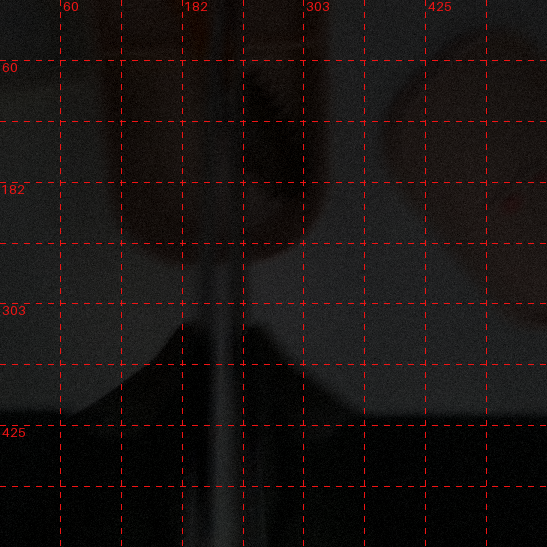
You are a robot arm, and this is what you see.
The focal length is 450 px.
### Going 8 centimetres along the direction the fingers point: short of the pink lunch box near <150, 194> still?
Yes

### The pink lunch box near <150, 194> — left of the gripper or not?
Yes

